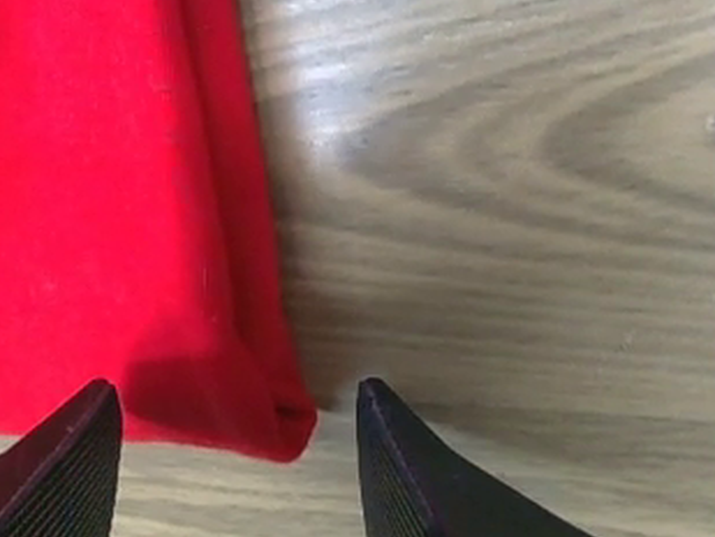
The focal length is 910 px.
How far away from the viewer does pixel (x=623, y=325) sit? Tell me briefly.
By my estimate, pixel (x=623, y=325) is 13.4 cm from the camera.

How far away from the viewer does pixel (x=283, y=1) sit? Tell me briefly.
By my estimate, pixel (x=283, y=1) is 13.0 cm from the camera.

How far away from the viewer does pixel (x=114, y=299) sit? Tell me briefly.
By my estimate, pixel (x=114, y=299) is 15.5 cm from the camera.

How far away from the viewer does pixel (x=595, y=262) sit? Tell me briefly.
By my estimate, pixel (x=595, y=262) is 13.2 cm from the camera.

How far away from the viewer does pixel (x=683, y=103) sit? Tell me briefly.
By my estimate, pixel (x=683, y=103) is 11.8 cm from the camera.

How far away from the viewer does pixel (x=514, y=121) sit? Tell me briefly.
By my estimate, pixel (x=514, y=121) is 12.7 cm from the camera.

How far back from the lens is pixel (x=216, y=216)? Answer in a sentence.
In this image, the depth of pixel (x=216, y=216) is roughly 14.4 cm.

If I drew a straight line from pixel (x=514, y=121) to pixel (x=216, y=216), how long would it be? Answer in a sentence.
A string stretched from pixel (x=514, y=121) to pixel (x=216, y=216) would measure 4.9 cm.

